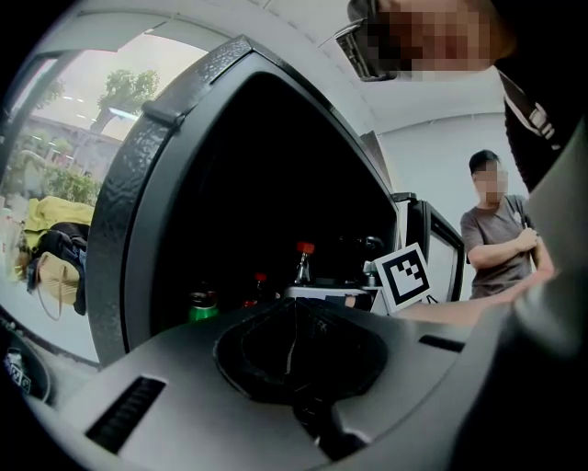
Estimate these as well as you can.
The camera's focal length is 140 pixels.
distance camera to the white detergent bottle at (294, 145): Not found.
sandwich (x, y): No sandwich in view.
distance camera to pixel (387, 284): 127 mm.
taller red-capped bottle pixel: (303, 266)
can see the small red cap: Yes.
